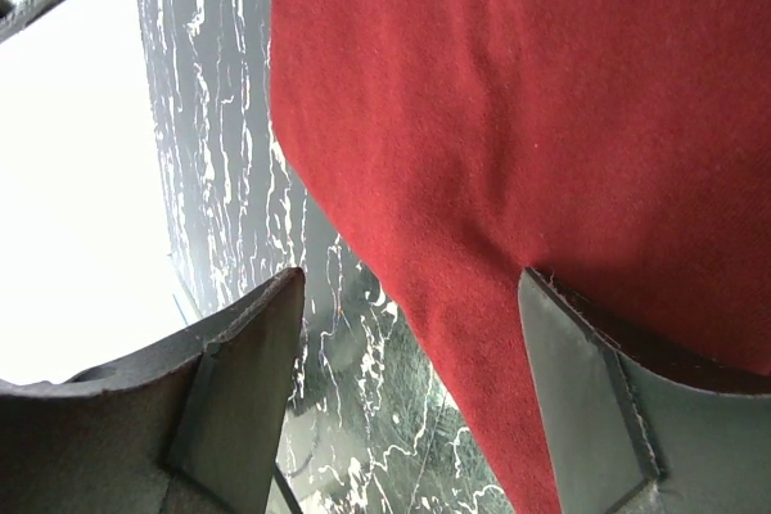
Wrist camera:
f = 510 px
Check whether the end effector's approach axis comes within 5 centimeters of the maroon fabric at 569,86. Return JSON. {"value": false}
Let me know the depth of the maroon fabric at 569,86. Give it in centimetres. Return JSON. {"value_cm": 12}
